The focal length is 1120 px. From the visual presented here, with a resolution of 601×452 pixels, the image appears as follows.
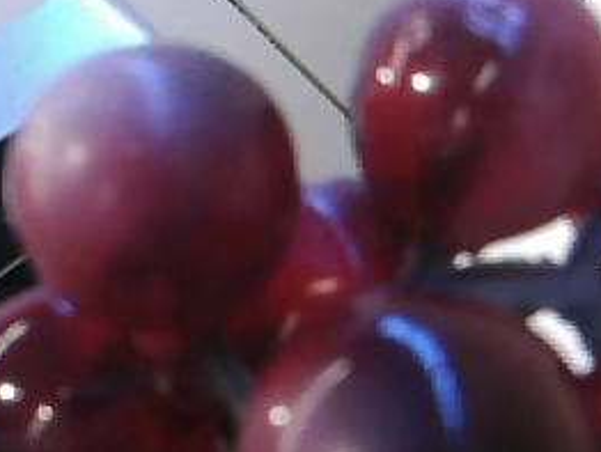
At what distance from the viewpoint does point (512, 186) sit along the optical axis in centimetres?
8.8

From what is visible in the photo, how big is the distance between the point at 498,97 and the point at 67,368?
3.9 cm

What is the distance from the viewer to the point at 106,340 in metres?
0.09

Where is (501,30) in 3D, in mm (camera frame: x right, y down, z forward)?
(16, -15, 88)

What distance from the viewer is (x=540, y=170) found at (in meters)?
0.09

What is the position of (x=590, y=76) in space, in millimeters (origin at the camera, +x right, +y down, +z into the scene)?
(23, -12, 89)

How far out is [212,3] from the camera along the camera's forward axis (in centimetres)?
130.9

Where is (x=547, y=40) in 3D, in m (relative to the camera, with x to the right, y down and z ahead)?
(0.019, -0.014, 0.088)

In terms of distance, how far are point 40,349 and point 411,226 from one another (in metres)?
0.03

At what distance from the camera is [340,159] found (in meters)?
1.42

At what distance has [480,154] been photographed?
0.09m

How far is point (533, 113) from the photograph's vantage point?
87mm

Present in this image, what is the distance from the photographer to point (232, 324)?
87mm

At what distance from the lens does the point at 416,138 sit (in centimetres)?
8.8
